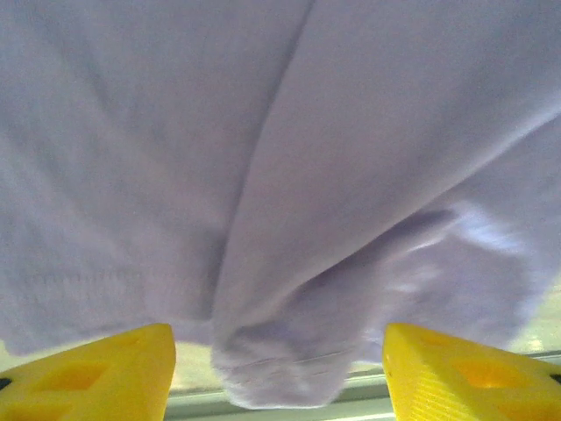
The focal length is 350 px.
Along the viewing direction, how far away is the surface at 104,48? 10.1 centimetres
How far is the surface at 135,187 from me, looking through this camera? 12.2 centimetres
What's the distance to the surface at 361,71 from the camera position? 10.5 centimetres
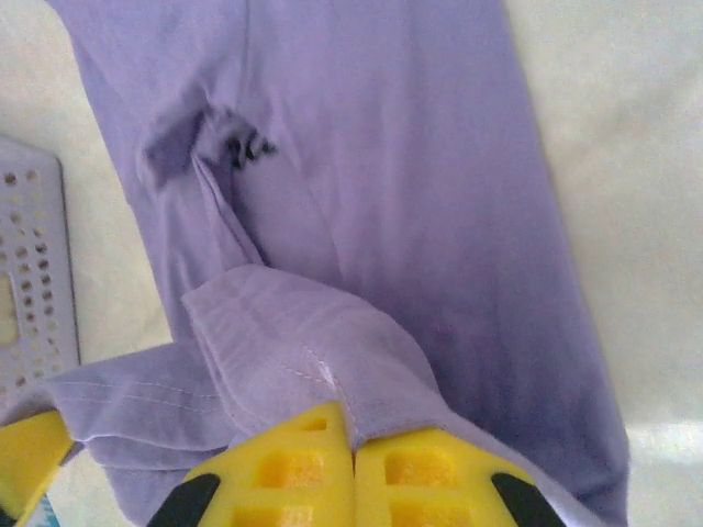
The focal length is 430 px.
Along the viewing direction, how far away is the surface at 246,366? 14.1 centimetres
How far is the surface at 375,276 from me, looking through this camera? 21.7 centimetres
What's the distance to the surface at 587,474 from the camera position? 18.3 centimetres
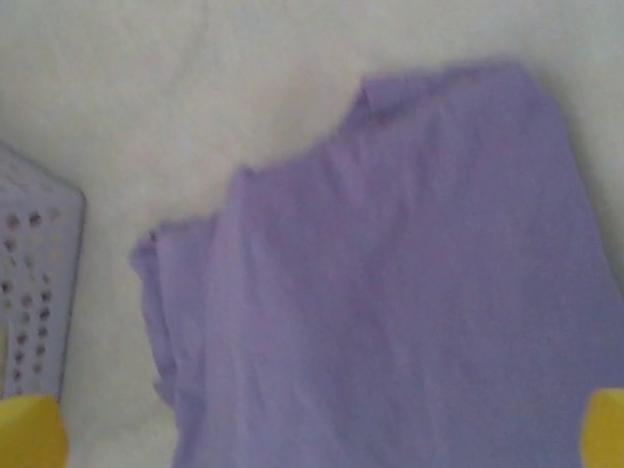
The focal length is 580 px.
Along the viewing direction, how far away is the surface at 614,330? 19.8 centimetres
How far is the surface at 24,96 from me, looking through this camera? 44.1 centimetres
What's the distance to the surface at 263,341 from the camera position? 24.2 centimetres
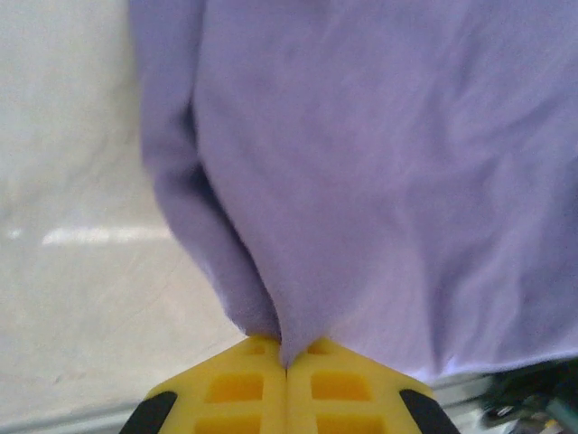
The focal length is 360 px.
Along the viewing direction, how far away is the surface at 376,57? 16.3 centimetres
How far is the surface at 194,398 from me, looking through this camera? 6.2 centimetres
What's the distance to the surface at 475,89 from the camera position? 18.9 centimetres
